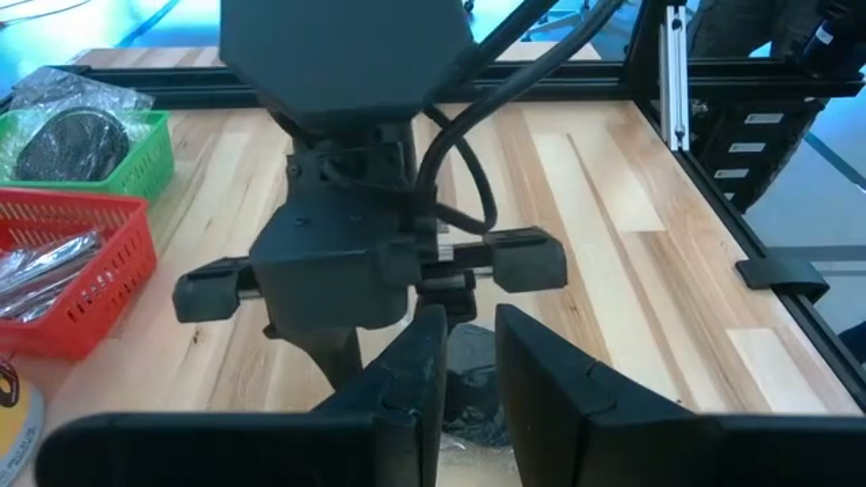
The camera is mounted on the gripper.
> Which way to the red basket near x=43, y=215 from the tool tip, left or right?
left
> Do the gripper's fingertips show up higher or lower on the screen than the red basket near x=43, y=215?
lower
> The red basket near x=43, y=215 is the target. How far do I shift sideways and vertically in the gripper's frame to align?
31.2 centimeters left / 3.5 centimeters down
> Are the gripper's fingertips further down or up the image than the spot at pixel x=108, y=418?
up
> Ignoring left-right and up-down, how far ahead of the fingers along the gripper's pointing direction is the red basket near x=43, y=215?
22.3 centimeters
